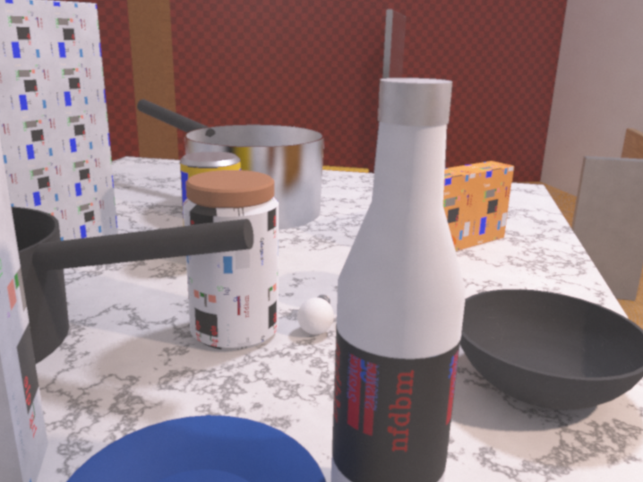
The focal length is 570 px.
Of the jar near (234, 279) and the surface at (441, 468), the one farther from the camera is the jar near (234, 279).
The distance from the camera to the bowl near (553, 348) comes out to 18.7 inches.
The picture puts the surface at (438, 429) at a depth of 10.7 inches.
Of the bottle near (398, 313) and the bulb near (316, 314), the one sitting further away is the bulb.
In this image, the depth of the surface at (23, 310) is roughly 12.7 inches.
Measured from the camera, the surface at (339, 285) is 10.5 inches away.
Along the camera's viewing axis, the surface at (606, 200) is 90.6 inches out.
